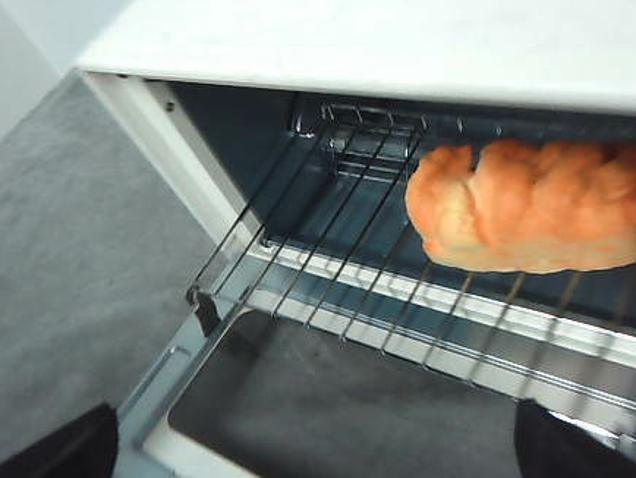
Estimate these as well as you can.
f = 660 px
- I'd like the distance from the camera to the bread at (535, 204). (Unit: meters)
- 0.27 m
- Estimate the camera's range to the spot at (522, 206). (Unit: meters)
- 0.28 m
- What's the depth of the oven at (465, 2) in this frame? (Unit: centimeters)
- 23 cm
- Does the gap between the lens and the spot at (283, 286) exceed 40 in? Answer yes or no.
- no
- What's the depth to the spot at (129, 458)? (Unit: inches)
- 16 in
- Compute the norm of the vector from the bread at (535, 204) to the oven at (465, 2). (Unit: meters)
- 0.09 m
